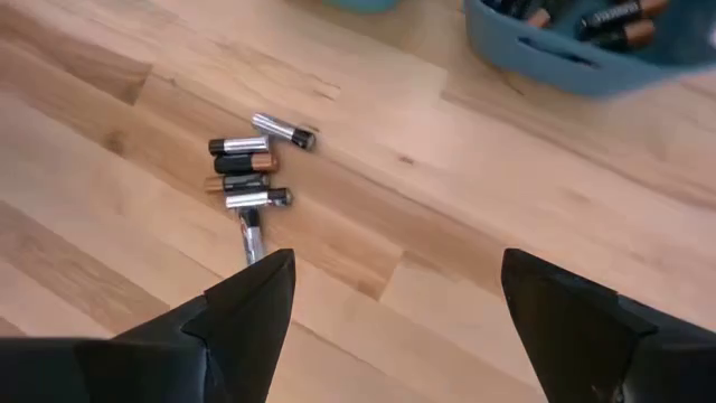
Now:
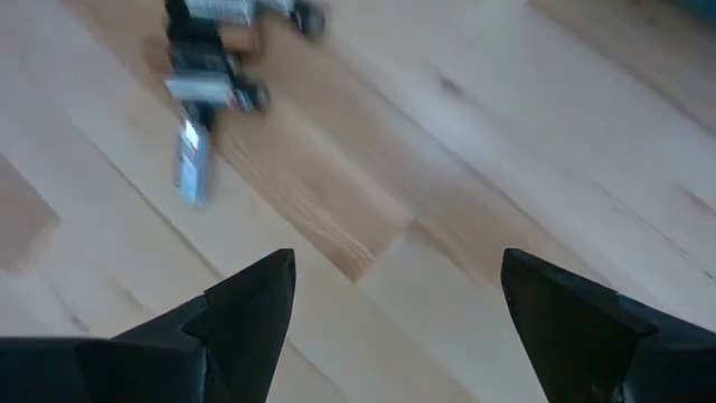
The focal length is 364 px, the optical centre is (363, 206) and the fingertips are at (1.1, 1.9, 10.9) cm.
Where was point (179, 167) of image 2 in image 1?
[249, 257]
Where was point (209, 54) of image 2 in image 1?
[246, 175]
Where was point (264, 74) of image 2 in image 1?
[285, 180]
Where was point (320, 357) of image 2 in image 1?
[364, 353]
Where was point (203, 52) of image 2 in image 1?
[242, 176]
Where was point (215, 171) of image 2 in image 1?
[267, 249]
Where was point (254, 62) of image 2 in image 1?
[277, 174]
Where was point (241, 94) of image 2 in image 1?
[273, 196]
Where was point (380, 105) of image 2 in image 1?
[366, 184]
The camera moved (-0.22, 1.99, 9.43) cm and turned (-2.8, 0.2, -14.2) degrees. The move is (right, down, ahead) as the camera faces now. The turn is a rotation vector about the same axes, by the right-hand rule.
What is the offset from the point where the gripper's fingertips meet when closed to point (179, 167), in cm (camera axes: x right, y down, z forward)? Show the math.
Same point in image 1: (249, 257)
Lens distortion: small
Without the rotation = (249, 257) rotated by (2.8, -0.2, 14.2) degrees = (241, 210)
Shift in x = 241 - 179 = 62 px
Pixels from centre = 241 - 363 = -122 px
Depth = (focal length * move right - pixels from centre * move ahead) / shift = (364 * (-0.22) - (-122) * 9.43) / 62 = (-80.08 - (-1150.46)) / 62 = 1070.38 / 62 = 17.3 cm
Right of the camera = (x - centre x) * depth / focal length = (179 - 363) * 17.3 / 364 = -8.7 cm
Down from the camera = (y - centre y) * depth / focal length = (167 - 206) * 17.3 / 364 = -1.9 cm
From the fingertips = (right, down, depth) - fingertips = (-8.7, -1.9, 17.3) - (1.1, 1.9, 10.9) = (-9.8, -3.8, 6.4) cm
If I closed now, would that point be between the fingertips? no
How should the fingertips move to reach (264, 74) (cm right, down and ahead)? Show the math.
Same point in image 1: (285, 180)
Lens distortion: small
Without the rotation = (285, 180) rotated by (2.8, -0.2, 14.2) degrees = (294, 144)
Shift in y = 144 - 74 = 70 px
Pixels from centre = 144 - 206 = -62 px
Depth = (focal length * move down - pixels from centre * move ahead) / shift = (364 * 1.99 - (-62) * 9.43) / 70 = (724.36 - (-584.66)) / 70 = 1309.02 / 70 = 18.7 cm
Right of the camera = (x - centre x) * depth / focal length = (264 - 363) * 18.7 / 364 = -5.1 cm
Down from the camera = (y - centre y) * depth / focal length = (74 - 206) * 18.7 / 364 = -6.8 cm
From the fingertips = (right, down, depth) - fingertips = (-5.1, -6.8, 18.7) - (1.1, 1.9, 10.9) = (-6.2, -8.7, 7.8) cm
If I closed now, would that point be between the fingertips? no
